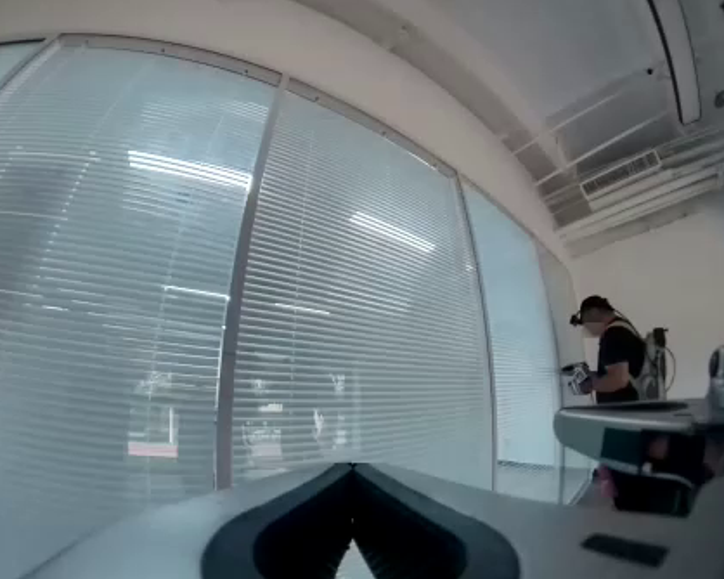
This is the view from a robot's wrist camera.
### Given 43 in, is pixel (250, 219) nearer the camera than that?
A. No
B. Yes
B

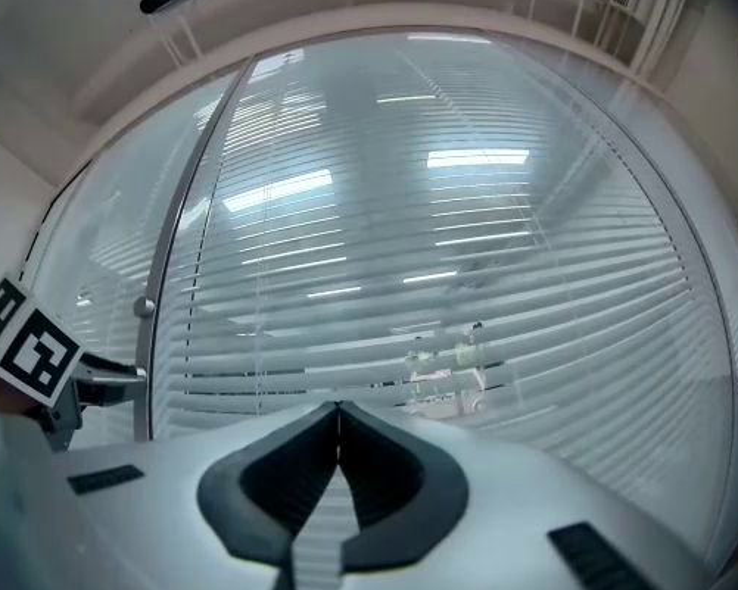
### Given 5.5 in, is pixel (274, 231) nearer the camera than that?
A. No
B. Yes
A

